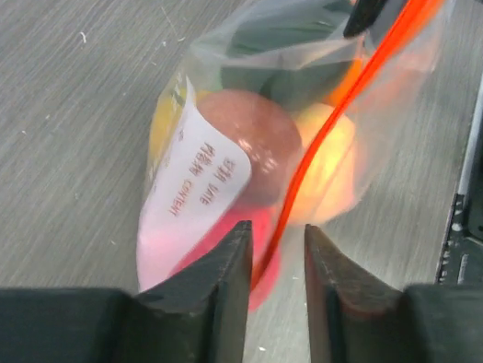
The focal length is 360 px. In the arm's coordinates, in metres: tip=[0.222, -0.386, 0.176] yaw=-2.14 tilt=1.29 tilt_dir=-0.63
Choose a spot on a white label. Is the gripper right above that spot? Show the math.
White label: pixel (204, 170)
Where the gripper would land: (238, 284)
Gap right in the picture ~ -0.032 m
Gap up in the picture ~ 0.027 m
Picture right, in the arm's axes = (cos(yaw), sin(yaw)) = (cos(-2.14), sin(-2.14)) = (-0.539, -0.842)
Picture up, in the arm's axes = (-sin(yaw), cos(yaw)) = (0.842, -0.539)
Move = gap right * picture right + gap up * picture up = -0.032 * (-0.539, -0.842) + 0.027 * (0.842, -0.539) = (0.040, 0.012) m
New position = tip + move = (0.222, -0.386) + (0.040, 0.012) = (0.262, -0.374) m
Length of the move = sqrt(0.040**2 + 0.012**2) = 0.042 m
Lined up (within 0.02 m)? 0.042 >= 0.02, so no
